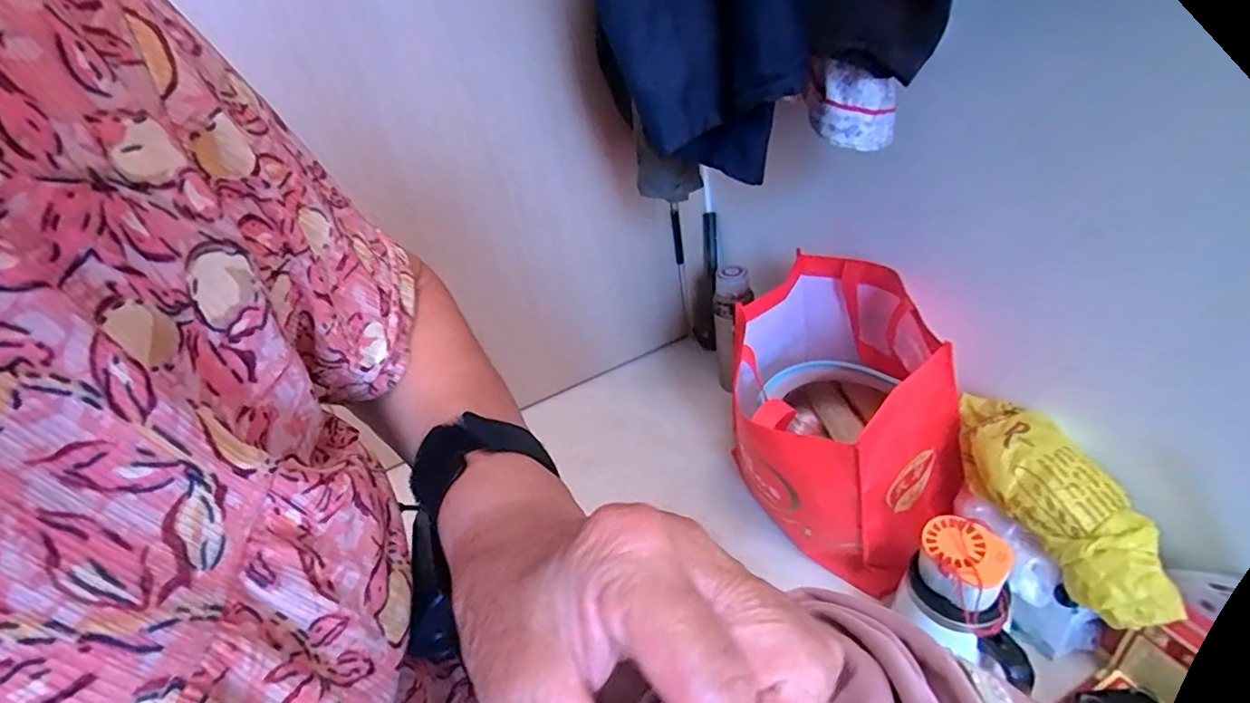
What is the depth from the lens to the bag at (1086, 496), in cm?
53.8
